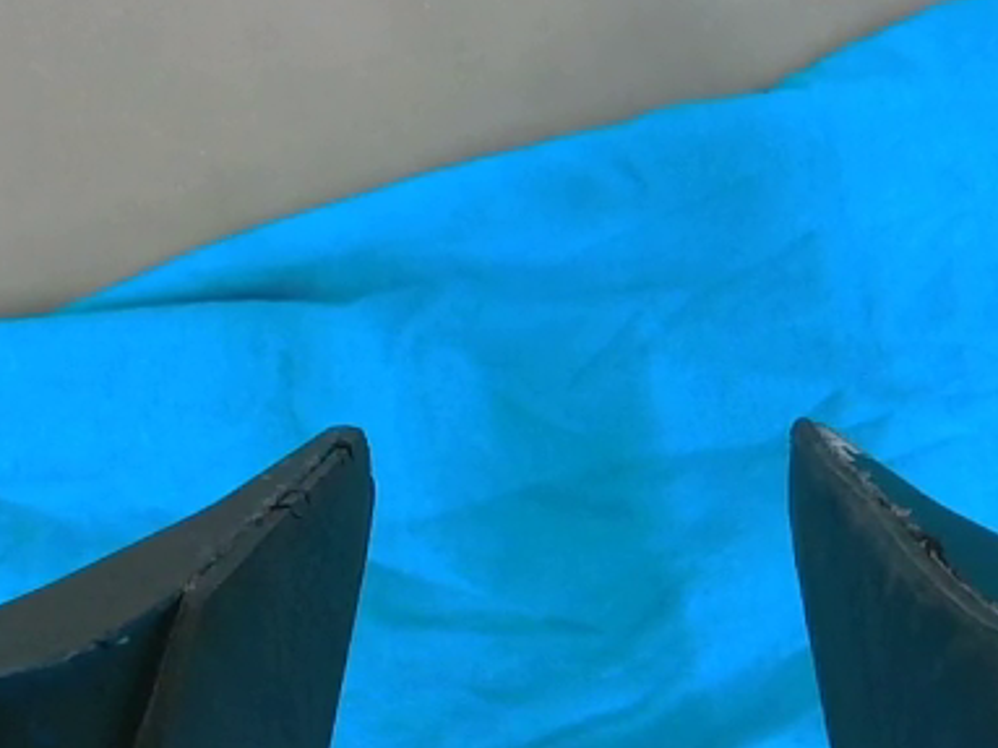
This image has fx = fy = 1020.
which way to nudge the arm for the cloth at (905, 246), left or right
right

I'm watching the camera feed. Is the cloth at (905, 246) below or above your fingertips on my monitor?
above

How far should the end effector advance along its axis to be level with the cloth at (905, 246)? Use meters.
0.057

